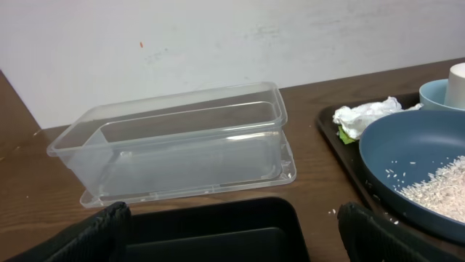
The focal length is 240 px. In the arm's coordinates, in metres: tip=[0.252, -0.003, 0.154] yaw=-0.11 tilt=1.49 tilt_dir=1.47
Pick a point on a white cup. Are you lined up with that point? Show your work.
White cup: pixel (454, 100)
Where the gripper would land if lowered vertically: below the image
Gap right in the image ~ 0.304 m
Gap up in the image ~ 0.247 m
Image right, in the arm's axes = (cos(yaw), sin(yaw)) = (cos(-0.11), sin(-0.11)) = (0.994, -0.110)
Image up, in the arm's axes = (-sin(yaw), cos(yaw)) = (0.110, 0.994)
Move = gap right * image right + gap up * image up = 0.304 * (0.994, -0.110) + 0.247 * (0.110, 0.994) = (0.329, 0.212) m
New position = tip + move = (0.252, -0.003) + (0.329, 0.212) = (0.581, 0.209) m
Length of the move = sqrt(0.329**2 + 0.212**2) = 0.391 m
Lined up (within 0.02 m)? 0.391 >= 0.02, so no
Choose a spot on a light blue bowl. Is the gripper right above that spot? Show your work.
Light blue bowl: pixel (433, 88)
Where the gripper would land if lowered vertically: below the image
Gap right in the image ~ 0.314 m
Gap up in the image ~ 0.300 m
Image right, in the arm's axes = (cos(yaw), sin(yaw)) = (cos(-0.11), sin(-0.11)) = (0.994, -0.110)
Image up, in the arm's axes = (-sin(yaw), cos(yaw)) = (0.110, 0.994)
Move = gap right * image right + gap up * image up = 0.314 * (0.994, -0.110) + 0.300 * (0.110, 0.994) = (0.345, 0.264) m
New position = tip + move = (0.252, -0.003) + (0.345, 0.264) = (0.597, 0.261) m
Length of the move = sqrt(0.345**2 + 0.264**2) = 0.434 m
Lined up (within 0.02 m)? 0.434 >= 0.02, so no
